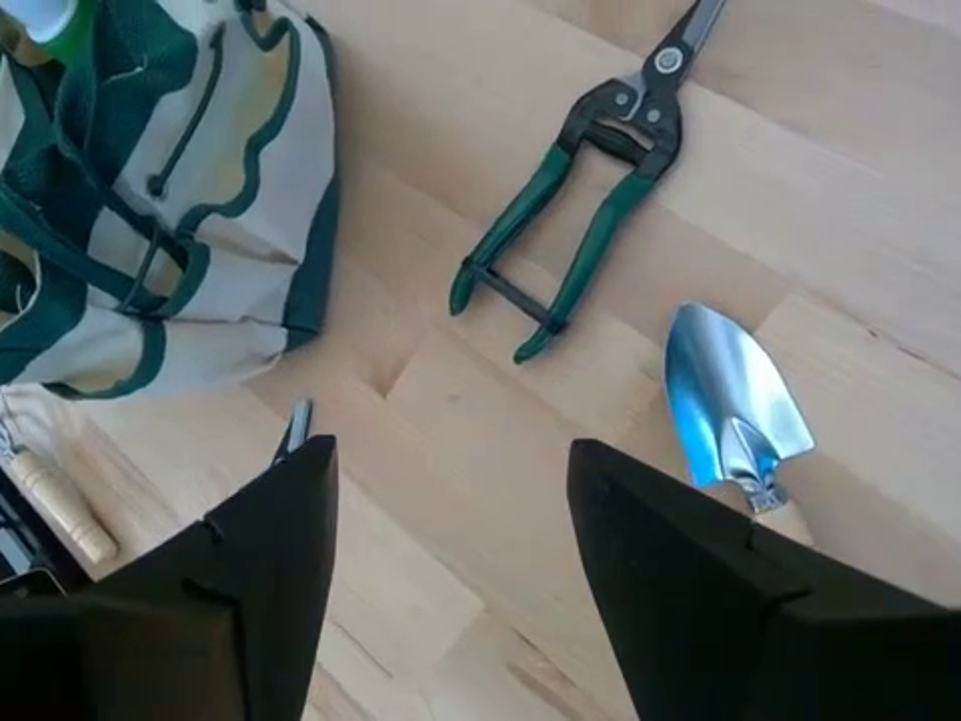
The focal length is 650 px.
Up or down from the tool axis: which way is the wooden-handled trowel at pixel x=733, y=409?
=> Down.
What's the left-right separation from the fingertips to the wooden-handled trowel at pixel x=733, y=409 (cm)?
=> 11.6 cm right.
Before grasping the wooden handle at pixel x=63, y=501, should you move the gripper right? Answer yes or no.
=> No.
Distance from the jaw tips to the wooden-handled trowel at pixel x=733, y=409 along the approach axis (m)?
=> 0.126 m.
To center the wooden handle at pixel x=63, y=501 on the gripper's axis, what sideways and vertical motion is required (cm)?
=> 22.6 cm left and 17.6 cm down.
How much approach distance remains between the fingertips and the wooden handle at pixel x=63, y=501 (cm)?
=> 25.8 cm.
